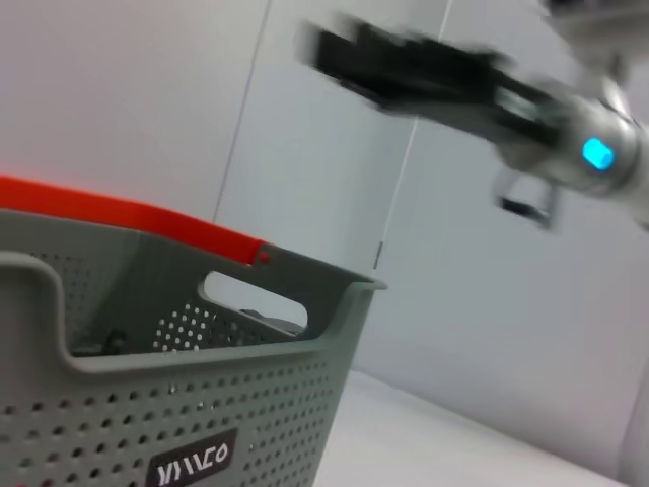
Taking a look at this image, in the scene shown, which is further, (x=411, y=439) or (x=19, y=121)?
(x=411, y=439)

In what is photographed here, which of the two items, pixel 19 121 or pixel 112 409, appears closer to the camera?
pixel 112 409

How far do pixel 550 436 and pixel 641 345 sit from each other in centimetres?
17.1

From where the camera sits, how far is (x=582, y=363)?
2.724 ft

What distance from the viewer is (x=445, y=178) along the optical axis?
0.921m

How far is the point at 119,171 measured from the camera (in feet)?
1.731

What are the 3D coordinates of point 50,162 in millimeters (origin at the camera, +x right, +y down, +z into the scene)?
(-204, -65, 474)

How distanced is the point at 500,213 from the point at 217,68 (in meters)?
0.478

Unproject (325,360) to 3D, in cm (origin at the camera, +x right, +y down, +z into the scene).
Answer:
(0.4, 6.9, 37.6)

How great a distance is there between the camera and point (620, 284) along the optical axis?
81.5 cm

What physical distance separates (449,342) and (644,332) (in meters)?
0.252

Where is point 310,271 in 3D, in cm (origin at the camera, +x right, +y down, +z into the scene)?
(-0.6, 1.8, 47.3)

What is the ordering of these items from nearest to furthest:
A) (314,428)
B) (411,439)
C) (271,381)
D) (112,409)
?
1. (112,409)
2. (271,381)
3. (314,428)
4. (411,439)

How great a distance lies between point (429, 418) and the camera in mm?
826

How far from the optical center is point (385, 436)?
2.321ft

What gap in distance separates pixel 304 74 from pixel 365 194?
0.235 meters

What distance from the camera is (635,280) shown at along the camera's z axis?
80.8cm

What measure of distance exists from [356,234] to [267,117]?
28.0 centimetres

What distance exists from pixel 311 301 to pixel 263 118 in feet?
0.886

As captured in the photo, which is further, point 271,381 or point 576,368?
point 576,368

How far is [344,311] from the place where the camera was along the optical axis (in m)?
0.369

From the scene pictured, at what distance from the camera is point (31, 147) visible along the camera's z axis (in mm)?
460

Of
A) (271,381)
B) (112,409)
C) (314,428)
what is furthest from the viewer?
(314,428)
